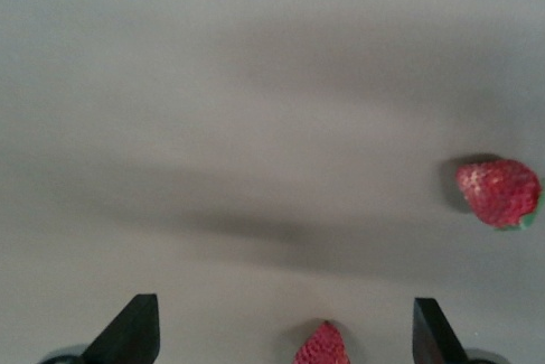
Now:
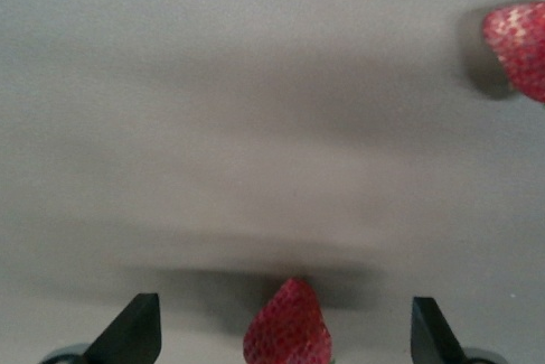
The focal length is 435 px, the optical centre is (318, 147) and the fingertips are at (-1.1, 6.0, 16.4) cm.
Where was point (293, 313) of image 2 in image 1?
[326, 350]
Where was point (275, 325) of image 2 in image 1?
[315, 358]
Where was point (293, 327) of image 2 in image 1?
[327, 360]
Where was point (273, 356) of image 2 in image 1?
out of view
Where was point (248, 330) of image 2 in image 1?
[296, 361]
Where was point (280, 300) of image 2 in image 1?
[317, 341]
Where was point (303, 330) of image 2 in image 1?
[333, 361]
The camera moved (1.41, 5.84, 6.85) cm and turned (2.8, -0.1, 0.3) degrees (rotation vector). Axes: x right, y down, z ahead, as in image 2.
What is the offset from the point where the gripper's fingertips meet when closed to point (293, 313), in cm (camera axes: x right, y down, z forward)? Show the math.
Match in image 1: (326, 350)
Lens distortion: small
With the camera's turn undone = (326, 350) rotated by (-2.8, 0.1, -0.3) degrees = (328, 376)
Shift in y = 376 − 313 = 63 px
Pixels from centre = 376 − 147 = 229 px
Depth = (focal length × move down − pixels from centre × move ahead) ÷ shift = (435 × 5.84 − 229 × 6.85) ÷ 63 = (2540.4 − 1568.65) ÷ 63 = 971.75 ÷ 63 = 15.4 cm
Right of the camera = (x − centre x) × depth ÷ focal length = (293 − 318) × 15.4 ÷ 435 = -0.9 cm
Down from the camera = (y − centre y) × depth ÷ focal length = (313 − 147) × 15.4 ÷ 435 = 5.9 cm
From the fingertips = (right, down, depth) − fingertips = (-0.9, 5.9, 15.4) − (-1.1, 6.0, 16.4) = (0.2, -0.1, -1.0) cm
If I closed now, would that point be between the fingertips? yes
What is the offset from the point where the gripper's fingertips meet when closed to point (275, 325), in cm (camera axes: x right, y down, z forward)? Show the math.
Match in image 1: (315, 358)
Lens distortion: small
With the camera's turn undone = (315, 358) rotated by (-2.8, 0.1, -0.3) degrees = (317, 385)
Shift in y = 385 − 325 = 60 px
Pixels from centre = 385 − 147 = 238 px
Depth = (focal length × move down − pixels from centre × move ahead) ÷ shift = (435 × 5.84 − 238 × 6.85) ÷ 60 = (2540.4 − 1630.3) ÷ 60 = 910.1 ÷ 60 = 15.2 cm
Right of the camera = (x − centre x) × depth ÷ focal length = (275 − 318) × 15.2 ÷ 435 = -1.5 cm
Down from the camera = (y − centre y) × depth ÷ focal length = (325 − 147) × 15.2 ÷ 435 = 6.2 cm
From the fingertips = (right, down, depth) − fingertips = (-1.5, 6.2, 15.2) − (-1.1, 6.0, 16.4) = (-0.4, 0.2, -1.2) cm
If I closed now, would that point be between the fingertips? yes
